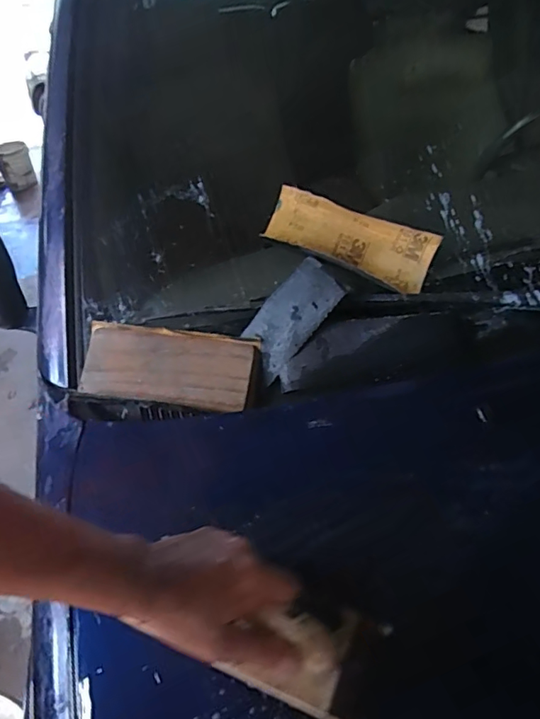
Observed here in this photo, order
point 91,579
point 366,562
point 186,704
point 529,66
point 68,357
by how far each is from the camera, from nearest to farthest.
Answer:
1. point 91,579
2. point 186,704
3. point 366,562
4. point 68,357
5. point 529,66

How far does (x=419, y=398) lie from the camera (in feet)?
2.03

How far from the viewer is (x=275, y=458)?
23.08 inches

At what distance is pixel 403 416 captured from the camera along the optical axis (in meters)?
0.60

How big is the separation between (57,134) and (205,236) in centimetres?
28.1

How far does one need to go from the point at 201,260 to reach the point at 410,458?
0.40 m

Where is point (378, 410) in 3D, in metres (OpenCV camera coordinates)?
(0.125, 0.060, 0.614)

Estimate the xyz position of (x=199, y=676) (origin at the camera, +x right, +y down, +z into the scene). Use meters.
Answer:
(-0.060, 0.269, 0.448)

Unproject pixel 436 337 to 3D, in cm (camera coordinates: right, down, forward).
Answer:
(21.9, -2.9, 69.4)

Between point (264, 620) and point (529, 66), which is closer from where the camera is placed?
point (264, 620)

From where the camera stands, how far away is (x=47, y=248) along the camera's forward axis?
2.575ft

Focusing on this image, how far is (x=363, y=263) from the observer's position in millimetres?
774

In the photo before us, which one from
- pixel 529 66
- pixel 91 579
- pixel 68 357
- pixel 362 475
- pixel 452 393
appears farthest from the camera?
pixel 529 66

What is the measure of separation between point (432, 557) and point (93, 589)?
30.9 cm

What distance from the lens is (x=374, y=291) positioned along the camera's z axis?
724 millimetres

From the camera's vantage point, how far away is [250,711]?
424 millimetres

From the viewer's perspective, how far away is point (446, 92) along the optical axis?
6.618ft

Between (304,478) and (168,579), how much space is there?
207mm

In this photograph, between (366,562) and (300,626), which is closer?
(300,626)

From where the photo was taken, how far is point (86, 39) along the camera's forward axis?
0.91 meters

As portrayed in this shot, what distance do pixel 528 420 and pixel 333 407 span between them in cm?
21.5

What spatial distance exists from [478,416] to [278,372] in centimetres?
25.1
